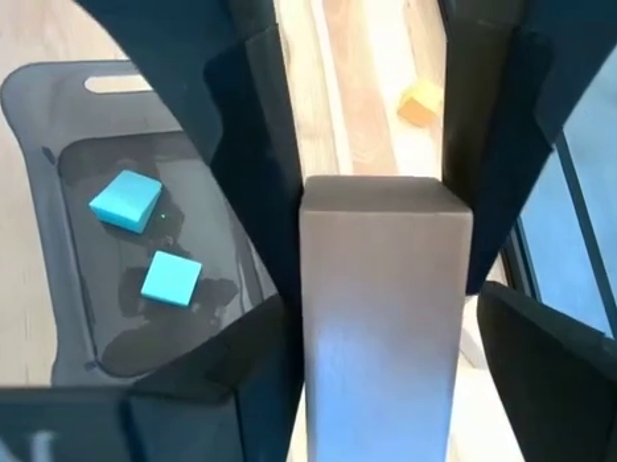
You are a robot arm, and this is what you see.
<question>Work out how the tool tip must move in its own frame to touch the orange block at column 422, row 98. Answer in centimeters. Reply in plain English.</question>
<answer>You'd move 5.9 centimetres to the right, 3.4 centimetres up and 34.0 centimetres forward.</answer>
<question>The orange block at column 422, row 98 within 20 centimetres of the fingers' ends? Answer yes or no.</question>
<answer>no</answer>
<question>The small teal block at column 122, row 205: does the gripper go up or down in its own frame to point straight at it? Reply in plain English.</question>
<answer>Go down.</answer>
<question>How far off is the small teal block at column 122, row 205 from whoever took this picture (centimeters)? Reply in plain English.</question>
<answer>Roughly 28.2 centimetres from the viewpoint.</answer>
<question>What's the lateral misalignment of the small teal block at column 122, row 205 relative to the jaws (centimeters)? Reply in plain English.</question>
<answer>Estimate: 16.2 centimetres to the left.</answer>
